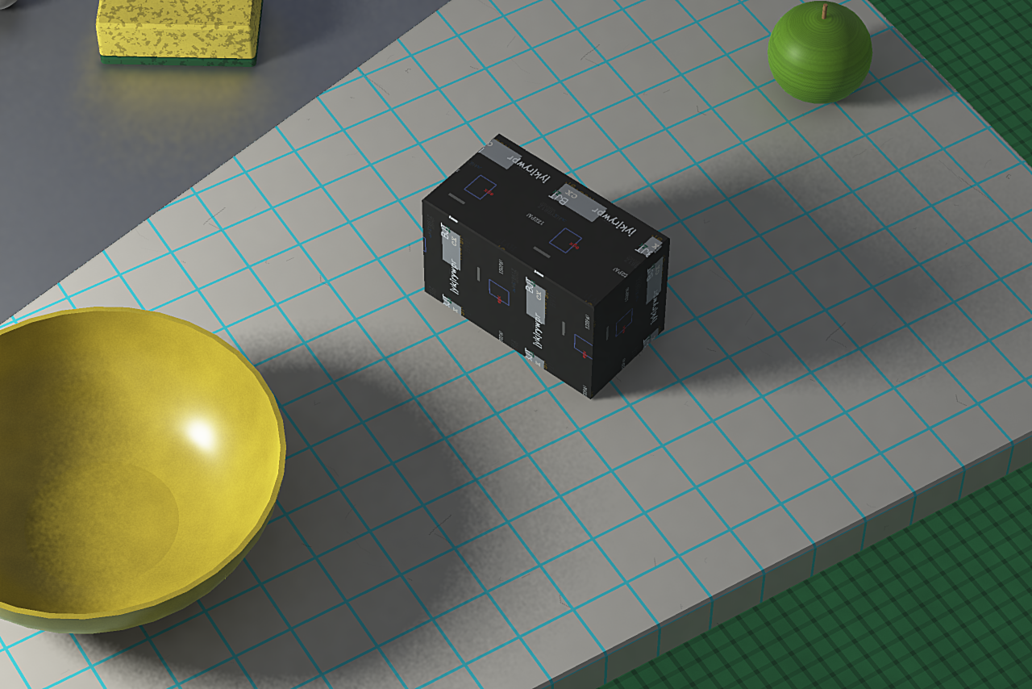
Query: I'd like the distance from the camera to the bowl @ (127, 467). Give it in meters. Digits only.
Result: 1.58
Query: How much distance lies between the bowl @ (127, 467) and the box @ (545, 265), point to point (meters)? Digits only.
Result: 0.25
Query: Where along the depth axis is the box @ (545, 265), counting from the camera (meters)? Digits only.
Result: 1.57
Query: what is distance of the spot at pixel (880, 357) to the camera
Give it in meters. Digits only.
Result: 1.63
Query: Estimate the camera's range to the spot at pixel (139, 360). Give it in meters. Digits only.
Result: 1.58
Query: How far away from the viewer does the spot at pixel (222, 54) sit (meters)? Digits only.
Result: 1.76
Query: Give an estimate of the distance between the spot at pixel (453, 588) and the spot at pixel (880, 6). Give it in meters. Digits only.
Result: 1.59
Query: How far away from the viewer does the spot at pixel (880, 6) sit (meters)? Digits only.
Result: 3.00
